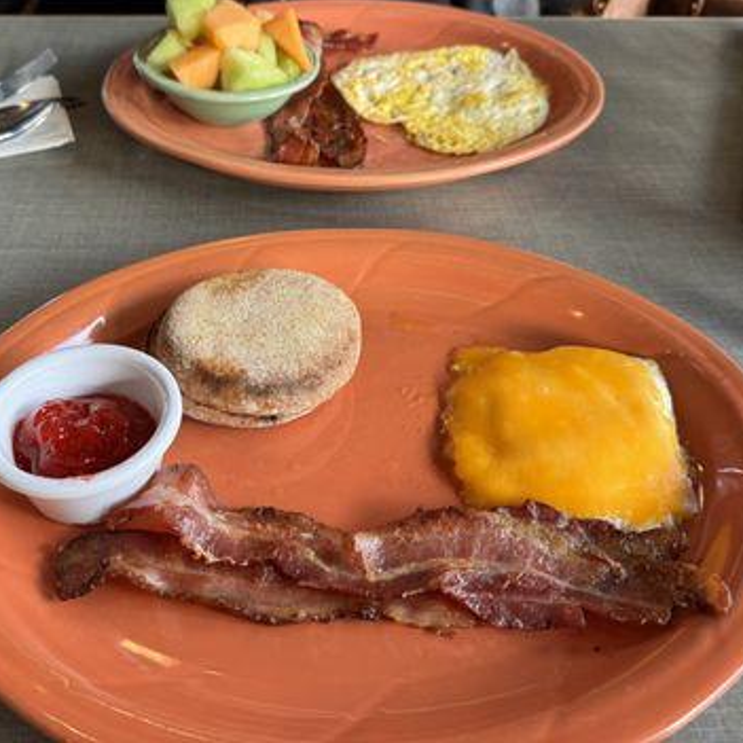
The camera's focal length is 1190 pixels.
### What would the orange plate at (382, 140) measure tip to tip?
Around 296mm long.

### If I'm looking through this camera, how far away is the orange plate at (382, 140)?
Around 745mm.

